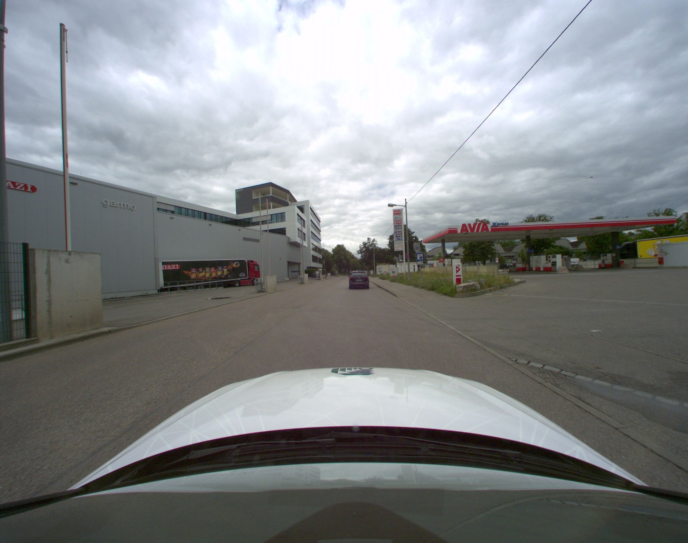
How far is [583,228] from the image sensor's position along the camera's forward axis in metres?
29.8

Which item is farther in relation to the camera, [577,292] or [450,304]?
[577,292]

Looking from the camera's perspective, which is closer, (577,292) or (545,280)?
(577,292)

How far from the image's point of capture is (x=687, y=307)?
24.0 feet

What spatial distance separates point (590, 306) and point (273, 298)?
1420cm

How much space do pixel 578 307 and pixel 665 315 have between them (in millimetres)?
1815

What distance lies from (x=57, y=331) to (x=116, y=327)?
1.24 meters

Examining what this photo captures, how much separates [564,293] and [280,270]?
4695 centimetres

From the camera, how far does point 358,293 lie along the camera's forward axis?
1758cm

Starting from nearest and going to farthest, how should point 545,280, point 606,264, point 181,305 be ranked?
1. point 181,305
2. point 545,280
3. point 606,264

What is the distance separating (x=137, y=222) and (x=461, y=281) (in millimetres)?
28050

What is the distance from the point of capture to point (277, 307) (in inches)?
448

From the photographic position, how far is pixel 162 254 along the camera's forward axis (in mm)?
30953

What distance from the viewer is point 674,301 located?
853cm

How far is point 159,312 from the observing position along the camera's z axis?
10.7 meters

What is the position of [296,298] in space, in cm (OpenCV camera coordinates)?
(-305, 166, 1490)

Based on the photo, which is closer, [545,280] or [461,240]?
[545,280]

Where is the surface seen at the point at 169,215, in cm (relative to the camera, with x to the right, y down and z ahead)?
(-2230, -671, 3206)

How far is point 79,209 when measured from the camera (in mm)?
20170

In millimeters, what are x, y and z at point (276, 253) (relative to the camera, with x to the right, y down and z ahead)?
(-14358, -3317, 51166)

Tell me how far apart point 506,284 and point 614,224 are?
76.2ft

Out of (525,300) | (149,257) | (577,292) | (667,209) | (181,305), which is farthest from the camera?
(667,209)

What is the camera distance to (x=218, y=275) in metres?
33.5
